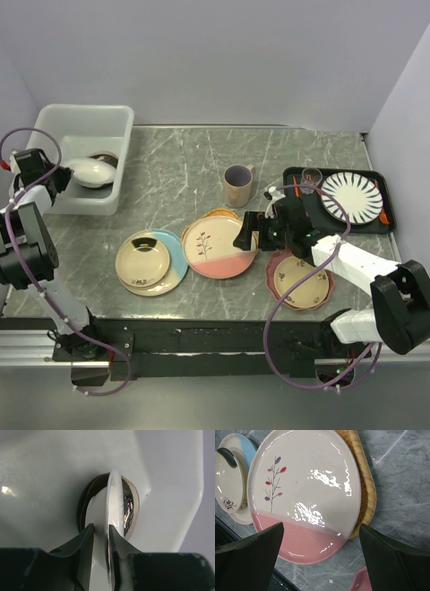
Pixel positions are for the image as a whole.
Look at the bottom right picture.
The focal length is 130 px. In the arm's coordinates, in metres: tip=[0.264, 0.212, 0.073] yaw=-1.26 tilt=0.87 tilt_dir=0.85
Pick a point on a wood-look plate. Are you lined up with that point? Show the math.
Wood-look plate: at (367, 490)
Spot straight below the gripper: (332, 520)
Gap right in the image ≈ 0.041 m
Gap up in the image ≈ 0.039 m
Image right, in the arm's axes = (cos(yaw), sin(yaw)) = (cos(-1.26), sin(-1.26)) = (0.306, -0.952)
Image up, in the arm's axes = (-sin(yaw), cos(yaw)) = (0.952, 0.306)
Move = gap right * image right + gap up * image up = 0.041 * (0.306, -0.952) + 0.039 * (0.952, 0.306) = (0.050, -0.027) m
Goal = tip + move = (0.264, 0.212) + (0.050, -0.027) = (0.314, 0.185) m
Length of the move = sqrt(0.050^2 + (-0.027)^2) = 0.057 m
Lined up (within 0.02 m)? 0.057 >= 0.02, so no
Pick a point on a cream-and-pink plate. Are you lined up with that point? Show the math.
Cream-and-pink plate: at (305, 480)
Spot straight below the gripper: (332, 520)
Gap right in the image ≈ -0.044 m
Gap up in the image ≈ 0.053 m
Image right, in the arm's axes = (cos(yaw), sin(yaw)) = (cos(-1.26), sin(-1.26)) = (0.306, -0.952)
Image up, in the arm's axes = (-sin(yaw), cos(yaw)) = (0.952, 0.306)
Move = gap right * image right + gap up * image up = -0.044 * (0.306, -0.952) + 0.053 * (0.952, 0.306) = (0.037, 0.058) m
Goal = tip + move = (0.264, 0.212) + (0.037, 0.058) = (0.301, 0.270) m
Length of the move = sqrt(0.037^2 + 0.058^2) = 0.069 m
Lined up (within 0.02 m)? 0.069 >= 0.02, so no
